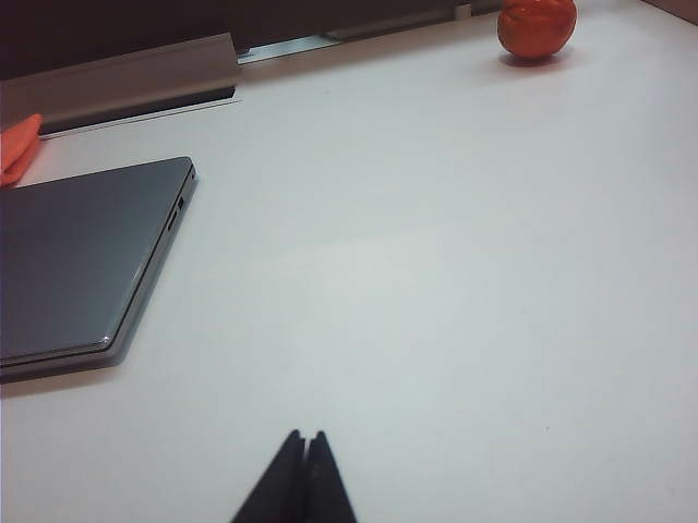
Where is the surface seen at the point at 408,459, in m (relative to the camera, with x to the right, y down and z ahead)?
(0.023, 0.085, 0.212)

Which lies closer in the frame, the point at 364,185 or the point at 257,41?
the point at 364,185

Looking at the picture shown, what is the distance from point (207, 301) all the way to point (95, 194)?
0.603 ft

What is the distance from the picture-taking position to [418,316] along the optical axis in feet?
0.903

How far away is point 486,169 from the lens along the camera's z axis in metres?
0.384

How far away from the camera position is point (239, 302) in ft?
1.023

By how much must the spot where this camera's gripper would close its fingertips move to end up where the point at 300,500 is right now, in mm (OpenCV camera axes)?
(-1, 7, -5)

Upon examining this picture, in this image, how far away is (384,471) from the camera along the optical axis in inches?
8.27

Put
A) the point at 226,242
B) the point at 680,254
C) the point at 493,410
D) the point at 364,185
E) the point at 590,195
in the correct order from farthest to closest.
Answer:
the point at 364,185
the point at 226,242
the point at 590,195
the point at 680,254
the point at 493,410

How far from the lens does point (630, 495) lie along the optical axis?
186 millimetres

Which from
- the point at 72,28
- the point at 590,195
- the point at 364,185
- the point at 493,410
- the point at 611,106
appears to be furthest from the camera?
the point at 72,28

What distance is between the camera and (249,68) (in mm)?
707

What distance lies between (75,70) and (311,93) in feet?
1.152

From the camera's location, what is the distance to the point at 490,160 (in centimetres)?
39.3

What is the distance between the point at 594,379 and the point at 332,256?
173 mm

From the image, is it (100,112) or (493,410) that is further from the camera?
(100,112)

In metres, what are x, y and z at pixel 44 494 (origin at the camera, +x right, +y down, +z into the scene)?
(-0.144, 0.109, 0.229)

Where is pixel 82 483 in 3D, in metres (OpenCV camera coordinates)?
(-0.126, 0.104, 0.230)

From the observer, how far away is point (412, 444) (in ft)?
0.713

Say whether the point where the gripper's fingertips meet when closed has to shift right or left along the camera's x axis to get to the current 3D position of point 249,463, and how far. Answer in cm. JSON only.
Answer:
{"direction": "left", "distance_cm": 3.9}

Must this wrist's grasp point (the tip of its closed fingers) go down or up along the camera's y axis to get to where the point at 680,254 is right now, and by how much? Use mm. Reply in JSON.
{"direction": "up", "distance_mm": 40}

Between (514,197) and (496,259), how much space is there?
0.070 metres

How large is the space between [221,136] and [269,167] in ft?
0.361

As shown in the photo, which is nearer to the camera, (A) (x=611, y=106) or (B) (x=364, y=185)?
(B) (x=364, y=185)

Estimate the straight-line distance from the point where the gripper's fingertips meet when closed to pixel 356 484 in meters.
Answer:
0.125

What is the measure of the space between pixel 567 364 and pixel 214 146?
0.405 meters

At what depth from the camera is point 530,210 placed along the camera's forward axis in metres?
0.333
